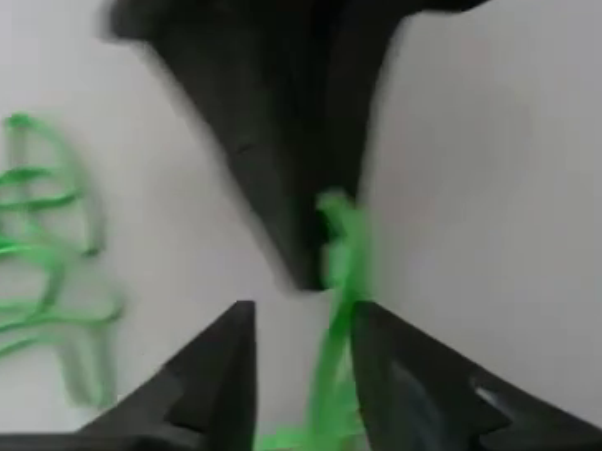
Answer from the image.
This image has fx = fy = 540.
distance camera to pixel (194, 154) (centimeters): 24.1
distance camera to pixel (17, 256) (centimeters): 21.2
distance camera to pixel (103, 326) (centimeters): 20.5
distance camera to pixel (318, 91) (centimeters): 11.0
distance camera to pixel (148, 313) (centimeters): 20.9
